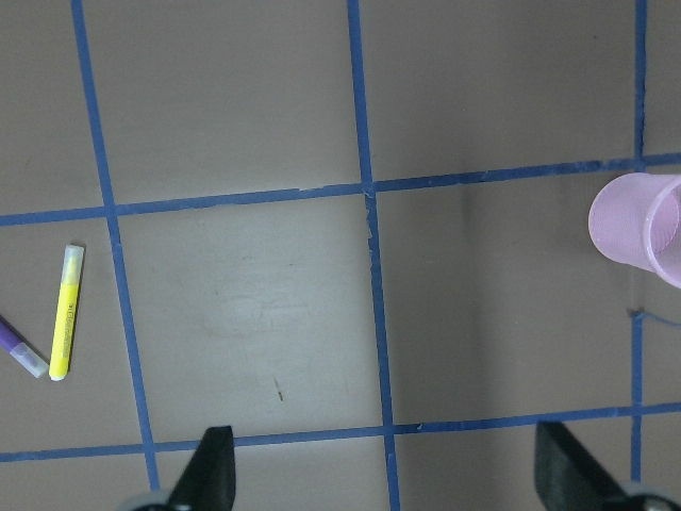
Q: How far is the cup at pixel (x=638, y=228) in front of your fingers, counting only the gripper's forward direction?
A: 8.1 inches
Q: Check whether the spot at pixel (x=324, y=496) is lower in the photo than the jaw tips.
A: yes
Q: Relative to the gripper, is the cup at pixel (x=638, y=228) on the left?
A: no
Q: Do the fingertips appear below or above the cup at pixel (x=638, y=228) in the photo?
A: below
